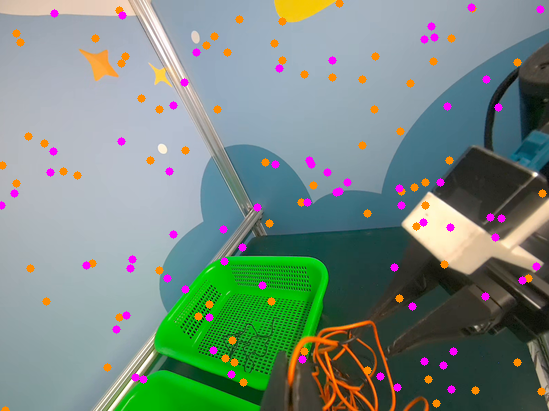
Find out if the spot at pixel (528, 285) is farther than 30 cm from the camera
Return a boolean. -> false
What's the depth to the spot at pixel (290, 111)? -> 63.4 cm
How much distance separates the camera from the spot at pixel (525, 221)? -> 9.5 cm
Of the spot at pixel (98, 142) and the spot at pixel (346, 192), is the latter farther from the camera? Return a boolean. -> true
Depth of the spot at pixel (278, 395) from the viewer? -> 6.5 cm
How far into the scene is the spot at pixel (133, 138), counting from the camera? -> 58.9 cm
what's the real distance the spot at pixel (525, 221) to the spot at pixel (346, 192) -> 60.2 cm
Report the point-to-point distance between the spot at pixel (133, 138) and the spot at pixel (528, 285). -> 70.0 cm
